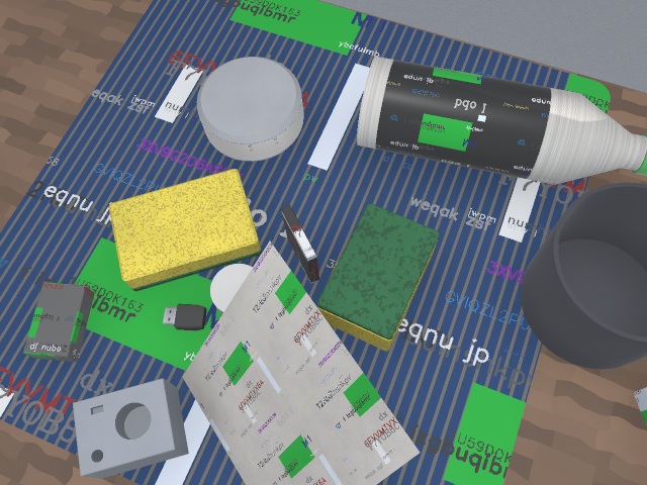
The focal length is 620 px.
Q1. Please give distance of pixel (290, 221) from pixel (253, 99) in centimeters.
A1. 12.3

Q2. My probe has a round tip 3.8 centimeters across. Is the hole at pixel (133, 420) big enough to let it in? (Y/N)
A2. N

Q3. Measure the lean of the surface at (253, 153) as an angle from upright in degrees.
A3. 0

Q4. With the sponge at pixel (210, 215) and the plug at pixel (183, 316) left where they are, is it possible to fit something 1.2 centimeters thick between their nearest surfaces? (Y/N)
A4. Y

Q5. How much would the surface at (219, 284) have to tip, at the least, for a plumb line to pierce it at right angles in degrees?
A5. 0

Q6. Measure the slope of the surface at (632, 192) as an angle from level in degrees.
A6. 89

